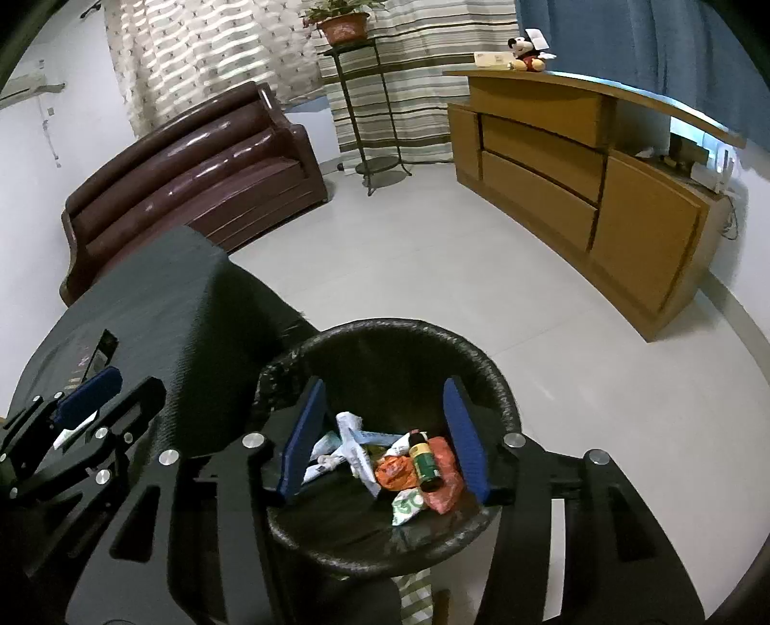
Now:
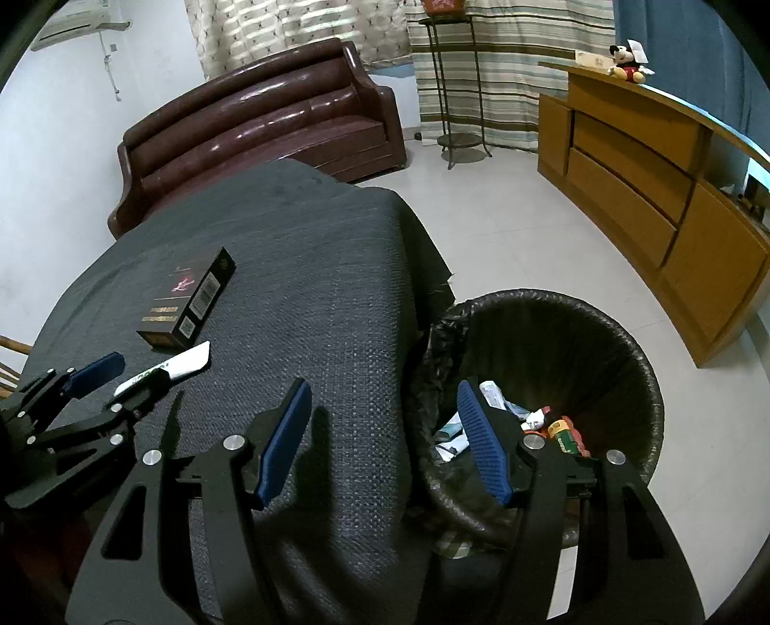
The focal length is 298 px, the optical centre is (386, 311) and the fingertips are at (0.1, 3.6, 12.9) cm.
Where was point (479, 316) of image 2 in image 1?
[312, 354]
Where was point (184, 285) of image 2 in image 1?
[84, 361]
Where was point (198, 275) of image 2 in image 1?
[90, 353]
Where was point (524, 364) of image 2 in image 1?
[375, 391]
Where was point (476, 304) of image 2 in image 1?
[307, 344]
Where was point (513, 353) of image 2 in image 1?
[362, 382]
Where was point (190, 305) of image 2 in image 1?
[86, 376]
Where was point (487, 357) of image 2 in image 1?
[336, 390]
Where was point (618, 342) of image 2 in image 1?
[463, 357]
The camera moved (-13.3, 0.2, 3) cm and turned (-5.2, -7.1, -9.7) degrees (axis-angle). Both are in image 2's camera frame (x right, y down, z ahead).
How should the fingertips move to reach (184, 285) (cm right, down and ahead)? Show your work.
In image 1: (84, 361)
Lens distortion: too large to triangulate
Depth ≈ 18.8 cm
Right of the camera ≈ -15.4 cm
Down from the camera ≈ -2.0 cm
From the fingertips = (right, down, depth) - fingertips = (-15.4, -2.0, 18.8) - (0.1, 3.6, 12.9) = (-15.5, -5.6, 5.9) cm
Would closing now pinch that exact spot? no
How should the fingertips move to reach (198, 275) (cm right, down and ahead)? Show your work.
In image 1: (90, 353)
Lens distortion: too large to triangulate
Depth ≈ 19.1 cm
Right of the camera ≈ -14.2 cm
Down from the camera ≈ -2.7 cm
From the fingertips = (right, down, depth) - fingertips = (-14.2, -2.7, 19.1) - (0.1, 3.6, 12.9) = (-14.3, -6.3, 6.2) cm
Would closing now pinch that exact spot? no
